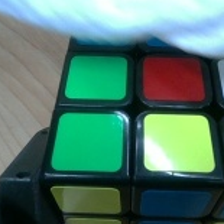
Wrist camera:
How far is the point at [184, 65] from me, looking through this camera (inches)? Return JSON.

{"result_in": 2.9}

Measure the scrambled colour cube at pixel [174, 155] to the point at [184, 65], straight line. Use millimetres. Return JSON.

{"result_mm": 24}

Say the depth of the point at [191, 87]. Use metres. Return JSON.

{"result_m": 0.070}

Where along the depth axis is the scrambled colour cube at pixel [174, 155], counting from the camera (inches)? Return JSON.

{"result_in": 2.3}

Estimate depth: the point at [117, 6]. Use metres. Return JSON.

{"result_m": 0.068}

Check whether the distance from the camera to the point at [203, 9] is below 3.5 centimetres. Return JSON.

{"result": false}

